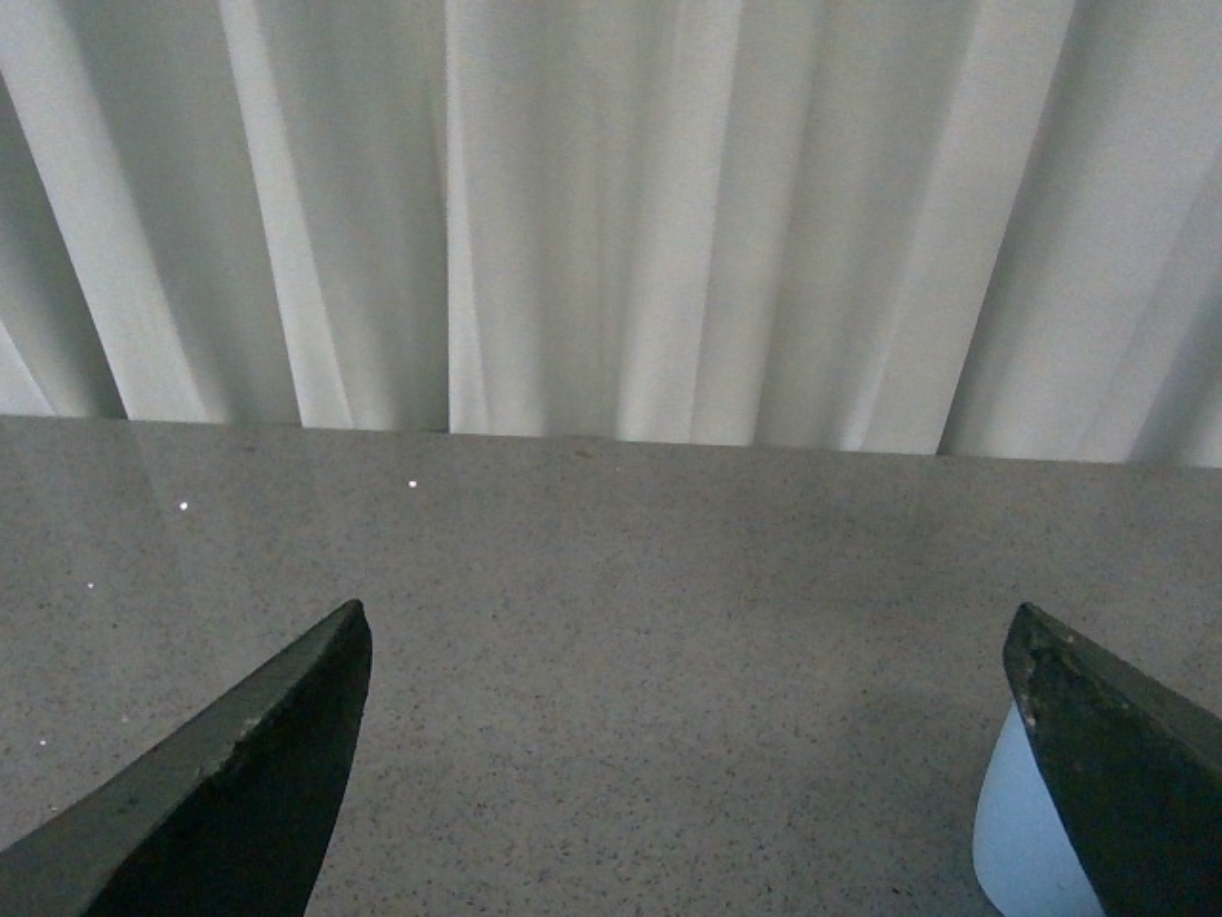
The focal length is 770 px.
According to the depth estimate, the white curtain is 549 mm from the camera.
